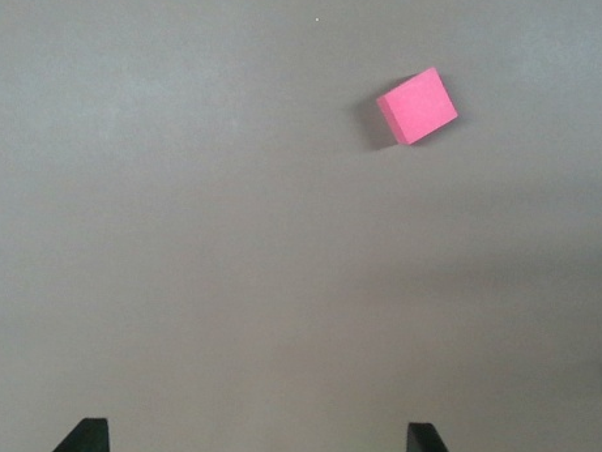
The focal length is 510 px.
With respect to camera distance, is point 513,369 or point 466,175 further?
point 513,369

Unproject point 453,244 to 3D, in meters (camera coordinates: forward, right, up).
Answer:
(0.638, 0.191, -0.024)

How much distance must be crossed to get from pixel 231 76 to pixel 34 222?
1.027 feet

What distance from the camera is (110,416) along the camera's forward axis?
0.688m

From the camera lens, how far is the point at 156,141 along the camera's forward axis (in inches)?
24.42

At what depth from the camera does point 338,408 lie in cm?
68.0

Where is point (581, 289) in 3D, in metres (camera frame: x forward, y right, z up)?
(0.646, 0.359, -0.081)

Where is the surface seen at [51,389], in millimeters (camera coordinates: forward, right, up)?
(682, -348, -228)

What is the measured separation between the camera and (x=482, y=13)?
1.935 ft

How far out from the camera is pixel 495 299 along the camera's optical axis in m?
0.650

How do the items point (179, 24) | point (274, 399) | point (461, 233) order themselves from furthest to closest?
point (274, 399) > point (461, 233) > point (179, 24)

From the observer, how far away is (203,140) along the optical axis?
620 millimetres

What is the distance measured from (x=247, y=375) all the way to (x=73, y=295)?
25.4cm

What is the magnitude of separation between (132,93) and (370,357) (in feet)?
1.468

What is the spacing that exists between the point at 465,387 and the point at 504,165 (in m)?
0.296

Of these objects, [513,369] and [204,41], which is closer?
[204,41]

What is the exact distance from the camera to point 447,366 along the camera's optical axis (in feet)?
2.190

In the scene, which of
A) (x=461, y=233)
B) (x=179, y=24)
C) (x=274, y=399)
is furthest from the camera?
(x=274, y=399)

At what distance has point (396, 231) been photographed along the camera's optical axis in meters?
0.636

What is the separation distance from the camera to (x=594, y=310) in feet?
2.135

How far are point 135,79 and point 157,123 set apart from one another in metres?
0.056

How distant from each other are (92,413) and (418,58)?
2.077 feet
